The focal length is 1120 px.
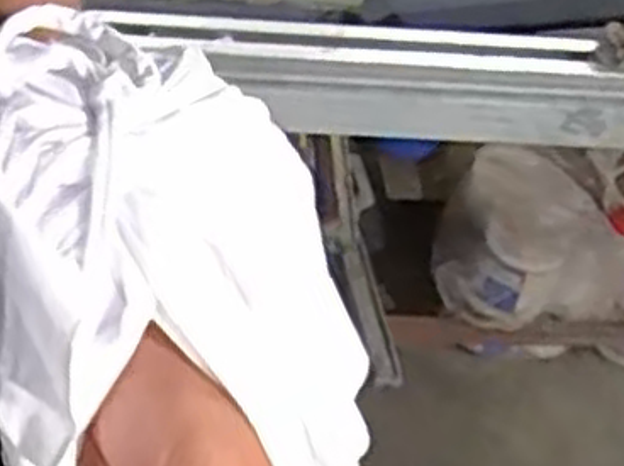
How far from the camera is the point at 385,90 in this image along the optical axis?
0.99 metres

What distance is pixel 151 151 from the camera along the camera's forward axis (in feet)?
1.23

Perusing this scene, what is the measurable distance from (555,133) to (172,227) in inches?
28.14

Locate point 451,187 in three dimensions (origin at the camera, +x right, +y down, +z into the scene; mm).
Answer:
(217, -72, 1757)

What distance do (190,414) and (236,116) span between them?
112 mm

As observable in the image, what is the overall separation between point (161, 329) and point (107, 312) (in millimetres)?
21

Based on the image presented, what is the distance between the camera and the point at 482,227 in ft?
5.48

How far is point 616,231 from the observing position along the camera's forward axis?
5.305 ft

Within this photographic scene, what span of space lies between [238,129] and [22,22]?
86mm

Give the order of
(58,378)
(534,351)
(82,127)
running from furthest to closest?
1. (534,351)
2. (82,127)
3. (58,378)

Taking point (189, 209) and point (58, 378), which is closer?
point (58, 378)

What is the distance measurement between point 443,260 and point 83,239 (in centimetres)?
139.1

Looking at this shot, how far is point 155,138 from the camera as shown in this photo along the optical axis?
0.37 m

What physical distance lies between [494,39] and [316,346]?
66.6cm

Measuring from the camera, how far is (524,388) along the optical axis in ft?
6.01

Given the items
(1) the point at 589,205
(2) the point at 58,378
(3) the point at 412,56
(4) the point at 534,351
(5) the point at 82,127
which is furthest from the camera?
(4) the point at 534,351

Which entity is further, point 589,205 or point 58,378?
point 589,205

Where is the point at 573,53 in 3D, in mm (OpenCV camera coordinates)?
(235, -162, 1013)

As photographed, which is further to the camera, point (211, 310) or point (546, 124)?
point (546, 124)

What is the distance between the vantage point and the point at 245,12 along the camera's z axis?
3.456 feet

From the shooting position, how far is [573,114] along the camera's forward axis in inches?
40.36

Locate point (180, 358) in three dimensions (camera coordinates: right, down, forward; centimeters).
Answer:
(-4.6, 4.3, 38.7)

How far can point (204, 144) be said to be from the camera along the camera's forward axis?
15.42 inches
